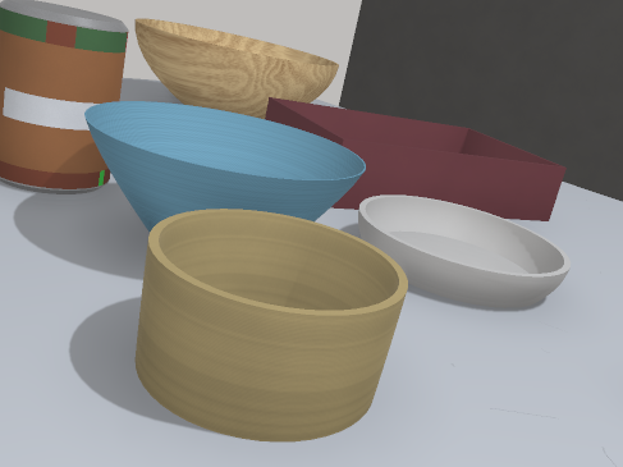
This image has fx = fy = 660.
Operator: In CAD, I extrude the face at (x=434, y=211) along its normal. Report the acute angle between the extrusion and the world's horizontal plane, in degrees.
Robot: Approx. 15°
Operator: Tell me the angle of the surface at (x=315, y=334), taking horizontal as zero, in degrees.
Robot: Approx. 89°
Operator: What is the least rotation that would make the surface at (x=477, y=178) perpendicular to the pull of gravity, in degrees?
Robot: Approx. 90°
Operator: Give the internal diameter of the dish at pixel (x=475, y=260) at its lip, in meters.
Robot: Approx. 0.139 metres
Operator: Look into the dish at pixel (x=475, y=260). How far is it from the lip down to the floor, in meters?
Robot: Approx. 0.025 metres
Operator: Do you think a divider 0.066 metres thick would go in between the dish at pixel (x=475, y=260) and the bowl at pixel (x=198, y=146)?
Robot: No
